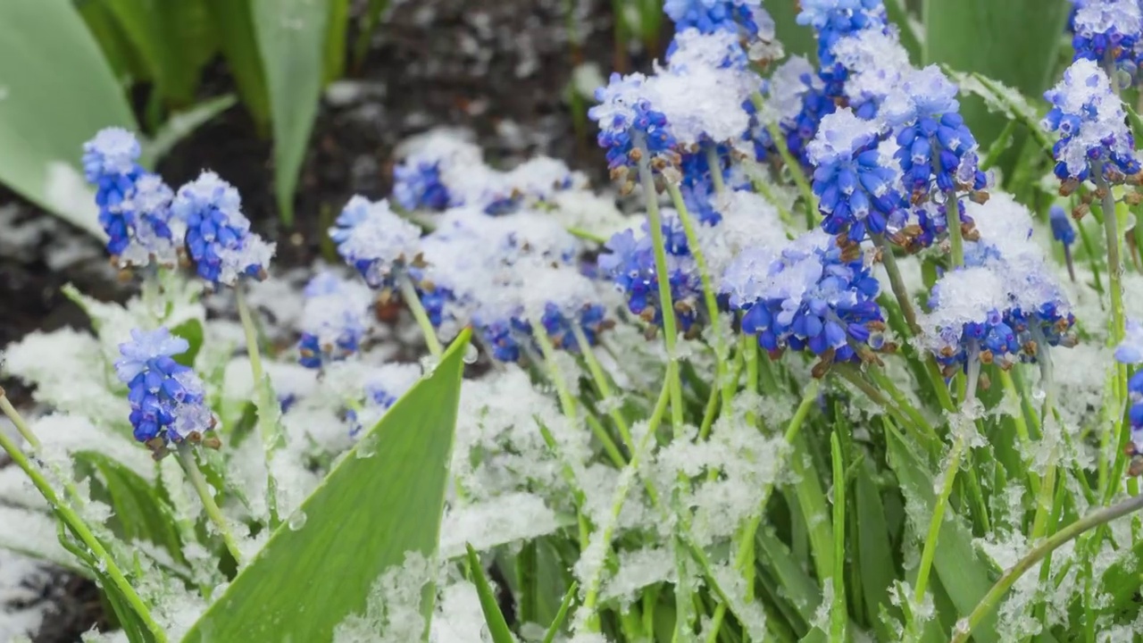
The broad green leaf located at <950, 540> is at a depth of 44 centimetres.
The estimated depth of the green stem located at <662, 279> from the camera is 46 centimetres.
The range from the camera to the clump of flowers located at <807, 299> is 42 centimetres.
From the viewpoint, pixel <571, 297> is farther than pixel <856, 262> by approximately 10 centimetres.
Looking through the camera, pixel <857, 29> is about 47 centimetres away.
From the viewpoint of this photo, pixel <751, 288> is 43 centimetres away.
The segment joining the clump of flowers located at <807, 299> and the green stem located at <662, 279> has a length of 6 centimetres.
